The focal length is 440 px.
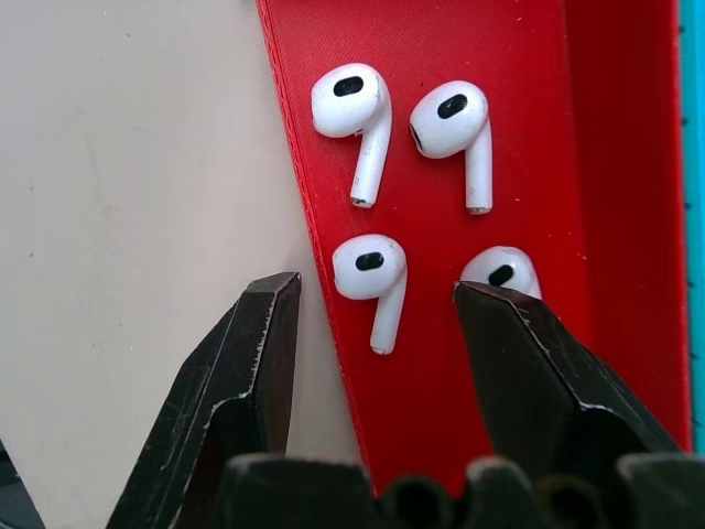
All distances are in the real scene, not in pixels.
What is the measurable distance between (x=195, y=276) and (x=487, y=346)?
0.241 ft

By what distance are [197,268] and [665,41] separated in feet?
0.372

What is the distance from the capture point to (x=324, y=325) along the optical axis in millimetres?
112

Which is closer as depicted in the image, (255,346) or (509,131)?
(255,346)

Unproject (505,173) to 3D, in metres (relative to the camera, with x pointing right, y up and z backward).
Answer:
(0.040, 0.022, -0.108)

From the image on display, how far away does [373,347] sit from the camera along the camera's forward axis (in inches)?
4.20

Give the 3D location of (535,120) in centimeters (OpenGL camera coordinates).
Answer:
(4.7, 3.5, -10.7)

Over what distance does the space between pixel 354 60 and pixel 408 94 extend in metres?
0.015

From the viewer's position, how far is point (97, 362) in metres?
0.114

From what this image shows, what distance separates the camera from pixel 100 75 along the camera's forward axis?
0.351ft

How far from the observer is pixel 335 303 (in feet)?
0.357

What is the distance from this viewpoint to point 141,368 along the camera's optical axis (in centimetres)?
11.6

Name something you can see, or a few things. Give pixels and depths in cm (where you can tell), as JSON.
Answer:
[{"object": "earbud", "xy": [502, 268], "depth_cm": 10.4}, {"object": "red tray", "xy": [618, 132]}]

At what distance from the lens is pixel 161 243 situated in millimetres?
112

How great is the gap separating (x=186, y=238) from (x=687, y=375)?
117 mm

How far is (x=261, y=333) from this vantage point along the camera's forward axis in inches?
2.77

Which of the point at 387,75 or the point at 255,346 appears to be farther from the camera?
the point at 387,75
